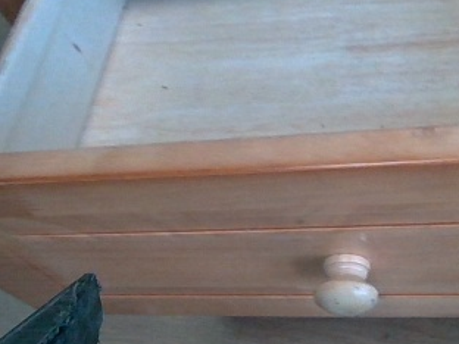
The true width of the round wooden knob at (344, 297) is 1.9 centimetres.
